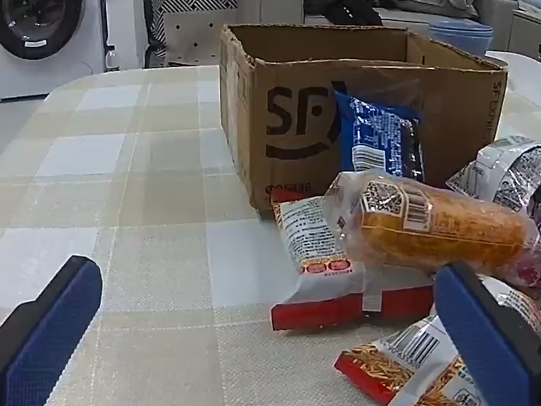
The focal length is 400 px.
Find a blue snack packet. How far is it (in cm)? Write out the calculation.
Pixel: (378, 135)
Endpoints: (340, 131), (420, 142)
Size in the image = √((420 − 340)² + (142 − 131)²) = 81 px
True size ≈ 6.2 cm
Distance = focal length × true size ÷ size in the image = 400 × 6.2 ÷ 81 = 30.6 cm
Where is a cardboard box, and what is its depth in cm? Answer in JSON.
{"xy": [280, 73], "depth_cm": 29.7}
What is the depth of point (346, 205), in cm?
22.0
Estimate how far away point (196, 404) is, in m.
0.198
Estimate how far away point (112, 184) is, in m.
0.403
